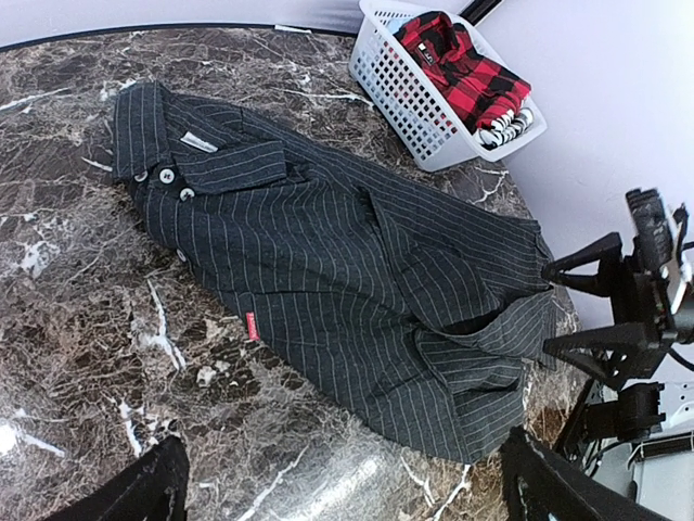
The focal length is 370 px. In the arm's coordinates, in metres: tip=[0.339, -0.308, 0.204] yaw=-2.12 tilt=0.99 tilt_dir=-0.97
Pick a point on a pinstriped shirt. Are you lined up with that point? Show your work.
Pinstriped shirt: at (403, 295)
Going straight down, the gripper lands at: (207, 434)
Error right in the image ≈ 0.155 m
Error up in the image ≈ 0.124 m
Image right, in the arm's axes = (cos(yaw), sin(yaw)) = (cos(-2.12), sin(-2.12)) = (-0.522, -0.853)
Image up, in the arm's axes = (-sin(yaw), cos(yaw)) = (0.853, -0.522)
Move = error right × image right + error up × image up = 0.155 × (-0.522, -0.853) + 0.124 × (0.853, -0.522) = (0.025, -0.197) m
New position = tip + move = (0.339, -0.308) + (0.025, -0.197) = (0.364, -0.505) m
Length of the move = √(0.025² + (-0.197)²) = 0.199 m
Lined up (within 0.02 m)? 0.199 ≥ 0.02, so no
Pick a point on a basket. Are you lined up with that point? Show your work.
Basket: at (413, 105)
Going straight down, the gripper lands at: (207, 434)
Error right in the image ≈ 0.176 m
Error up in the image ≈ 0.358 m
Image right, in the arm's axes = (cos(yaw), sin(yaw)) = (cos(-2.12), sin(-2.12)) = (-0.522, -0.853)
Image up, in the arm's axes = (-sin(yaw), cos(yaw)) = (0.853, -0.522)
Move = error right × image right + error up × image up = 0.176 × (-0.522, -0.853) + 0.358 × (0.853, -0.522) = (0.214, -0.337) m
New position = tip + move = (0.339, -0.308) + (0.214, -0.337) = (0.553, -0.645) m
Length of the move = √(0.214² + (-0.337)²) = 0.399 m
Lined up (within 0.02 m)? 0.399 ≥ 0.02, so no
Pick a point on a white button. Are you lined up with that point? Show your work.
White button: at (167, 174)
Going straight down, the gripper lands at: (207, 434)
Error right in the image ≈ -0.062 m
Error up in the image ≈ 0.182 m
Image right, in the arm's axes = (cos(yaw), sin(yaw)) = (cos(-2.12), sin(-2.12)) = (-0.522, -0.853)
Image up, in the arm's axes = (-sin(yaw), cos(yaw)) = (0.853, -0.522)
Move = error right × image right + error up × image up = -0.062 × (-0.522, -0.853) + 0.182 × (0.853, -0.522) = (0.188, -0.042) m
New position = tip + move = (0.339, -0.308) + (0.188, -0.042) = (0.527, -0.350) m
Length of the move = √(0.188² + (-0.042)²) = 0.193 m
Lined up (within 0.02 m)? 0.193 ≥ 0.02, so no
